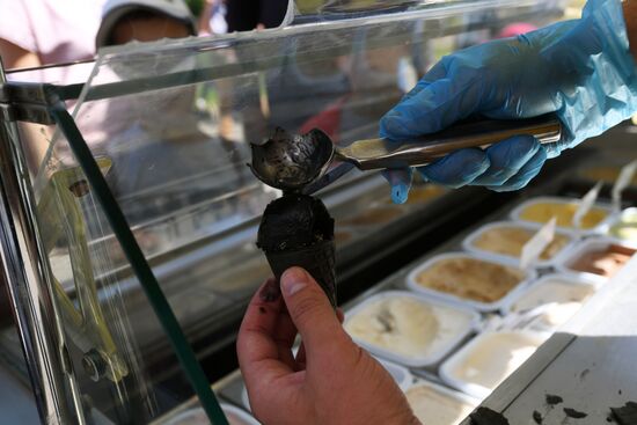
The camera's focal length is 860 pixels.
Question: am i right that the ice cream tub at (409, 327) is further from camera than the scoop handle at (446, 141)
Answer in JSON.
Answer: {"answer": true}

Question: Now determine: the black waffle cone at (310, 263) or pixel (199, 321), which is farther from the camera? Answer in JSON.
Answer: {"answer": "pixel (199, 321)"}

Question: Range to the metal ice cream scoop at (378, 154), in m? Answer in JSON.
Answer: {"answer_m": 0.589}

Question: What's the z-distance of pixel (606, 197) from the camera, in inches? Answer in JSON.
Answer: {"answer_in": 49.8}

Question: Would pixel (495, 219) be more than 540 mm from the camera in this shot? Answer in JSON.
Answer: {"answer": true}

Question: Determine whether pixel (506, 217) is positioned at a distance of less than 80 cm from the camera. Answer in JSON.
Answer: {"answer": false}

